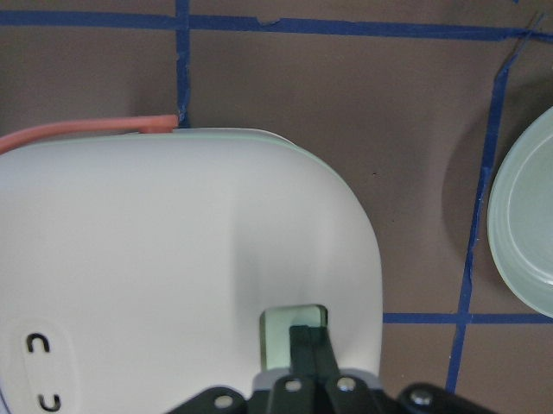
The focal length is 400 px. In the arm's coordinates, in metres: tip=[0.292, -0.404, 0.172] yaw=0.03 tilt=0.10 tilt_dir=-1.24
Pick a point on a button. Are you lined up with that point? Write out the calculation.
Button: pixel (282, 332)
Where the gripper would land: (287, 238)
Error right in the picture ≈ -0.011 m
Error up in the picture ≈ 0.003 m
Picture right, in the arm's axes = (cos(yaw), sin(yaw)) = (cos(0.03), sin(0.03)) = (1.000, 0.030)
Picture up, in the arm's axes = (-sin(yaw), cos(yaw)) = (-0.030, 1.000)
Move = error right × picture right + error up × picture up = -0.011 × (1.000, 0.030) + 0.003 × (-0.030, 1.000) = (-0.011, 0.003) m
Target = tip + move = (0.292, -0.404) + (-0.011, 0.003) = (0.281, -0.401) m
Distance to move = √((-0.011)² + 0.003²) = 0.011 m
Lined up (within 0.02 m)? 0.011 < 0.02, so yes
